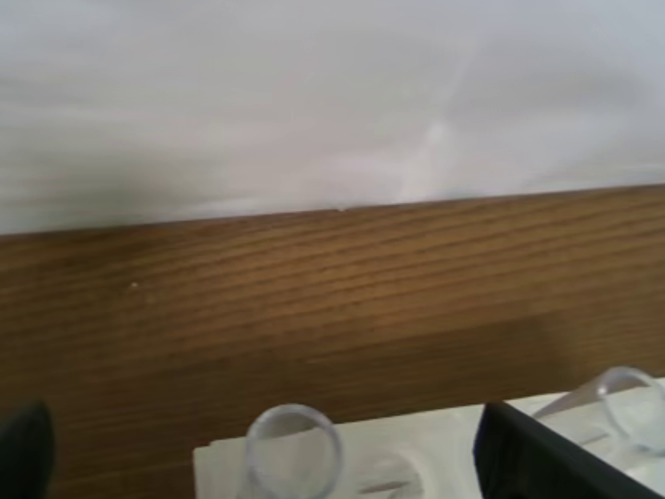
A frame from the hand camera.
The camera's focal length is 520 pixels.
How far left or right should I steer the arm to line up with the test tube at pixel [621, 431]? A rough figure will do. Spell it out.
Right: nine centimetres
